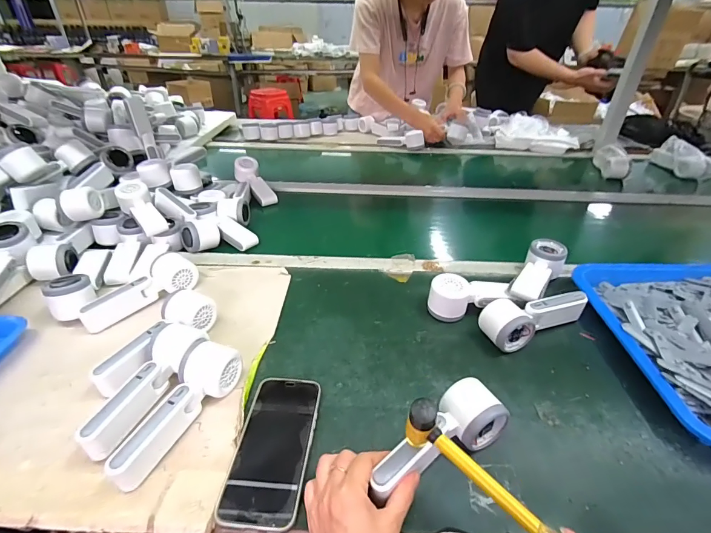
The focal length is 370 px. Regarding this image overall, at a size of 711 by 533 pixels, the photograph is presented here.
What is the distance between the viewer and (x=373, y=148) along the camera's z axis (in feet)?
4.325

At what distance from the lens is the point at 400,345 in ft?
1.750

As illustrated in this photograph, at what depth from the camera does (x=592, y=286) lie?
1.960 feet

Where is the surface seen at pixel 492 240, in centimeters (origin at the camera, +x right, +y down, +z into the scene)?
(75.2, -14.2, 206.0)

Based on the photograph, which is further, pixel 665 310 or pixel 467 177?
pixel 467 177

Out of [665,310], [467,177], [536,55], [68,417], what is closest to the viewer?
[68,417]

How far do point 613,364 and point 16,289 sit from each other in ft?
2.965

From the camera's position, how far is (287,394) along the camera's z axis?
453 millimetres

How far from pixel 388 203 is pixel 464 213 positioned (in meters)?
0.596

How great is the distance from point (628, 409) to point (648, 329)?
0.403 feet

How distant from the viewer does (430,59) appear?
56.26 inches

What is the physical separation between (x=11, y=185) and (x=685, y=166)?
1681mm

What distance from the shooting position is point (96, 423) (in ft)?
1.259

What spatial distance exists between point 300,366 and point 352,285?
190 mm

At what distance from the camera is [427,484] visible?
37.2cm

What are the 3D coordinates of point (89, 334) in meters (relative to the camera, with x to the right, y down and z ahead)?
(-0.389, 0.099, 0.547)

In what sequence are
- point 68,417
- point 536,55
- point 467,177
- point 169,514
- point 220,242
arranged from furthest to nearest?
point 536,55 → point 467,177 → point 220,242 → point 68,417 → point 169,514

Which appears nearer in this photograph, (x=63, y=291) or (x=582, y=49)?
(x=63, y=291)

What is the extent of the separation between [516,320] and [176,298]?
1.556 ft

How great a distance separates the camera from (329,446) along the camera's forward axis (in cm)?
40.8

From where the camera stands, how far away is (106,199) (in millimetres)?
756

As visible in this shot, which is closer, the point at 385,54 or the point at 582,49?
the point at 385,54

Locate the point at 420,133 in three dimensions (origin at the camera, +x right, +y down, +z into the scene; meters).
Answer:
(0.222, -0.453, 1.276)
